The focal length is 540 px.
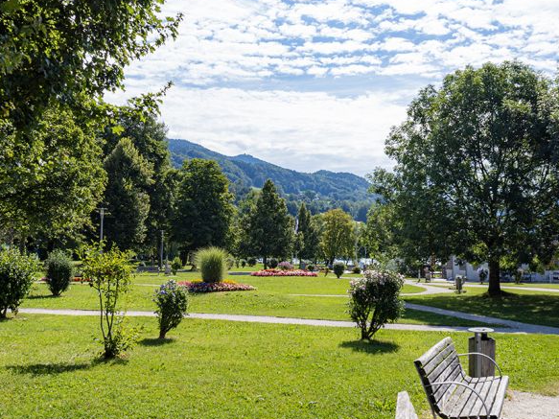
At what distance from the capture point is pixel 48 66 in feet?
16.4

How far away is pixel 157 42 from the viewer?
860cm

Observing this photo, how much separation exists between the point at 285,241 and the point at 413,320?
161ft

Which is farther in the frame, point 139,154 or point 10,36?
point 139,154

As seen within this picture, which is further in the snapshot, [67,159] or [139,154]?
[139,154]

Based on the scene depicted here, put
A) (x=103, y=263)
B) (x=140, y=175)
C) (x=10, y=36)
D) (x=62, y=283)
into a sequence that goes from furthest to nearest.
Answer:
(x=140, y=175)
(x=62, y=283)
(x=103, y=263)
(x=10, y=36)

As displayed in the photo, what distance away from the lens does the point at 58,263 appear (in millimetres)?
23377

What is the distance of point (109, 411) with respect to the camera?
670 centimetres

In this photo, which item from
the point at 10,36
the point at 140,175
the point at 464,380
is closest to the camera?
the point at 10,36

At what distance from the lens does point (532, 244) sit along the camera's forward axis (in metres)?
25.8

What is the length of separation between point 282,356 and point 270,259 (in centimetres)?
5615

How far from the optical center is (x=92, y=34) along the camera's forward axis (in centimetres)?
626

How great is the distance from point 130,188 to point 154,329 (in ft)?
123

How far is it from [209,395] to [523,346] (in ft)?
27.3

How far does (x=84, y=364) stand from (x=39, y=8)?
641 cm

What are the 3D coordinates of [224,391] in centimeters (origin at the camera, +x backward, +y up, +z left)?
(-780, -261, 79)

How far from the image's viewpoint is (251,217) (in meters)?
67.1

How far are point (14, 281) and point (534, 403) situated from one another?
534 inches

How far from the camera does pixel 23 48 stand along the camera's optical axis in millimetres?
5359

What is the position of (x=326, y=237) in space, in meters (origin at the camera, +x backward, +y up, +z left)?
(-68.50, -3.48, -5.79)

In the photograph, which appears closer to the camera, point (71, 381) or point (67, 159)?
point (71, 381)

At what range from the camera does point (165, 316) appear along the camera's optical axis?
12.5m

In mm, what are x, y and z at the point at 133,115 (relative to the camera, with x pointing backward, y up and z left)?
(-8552, 1492, 2325)
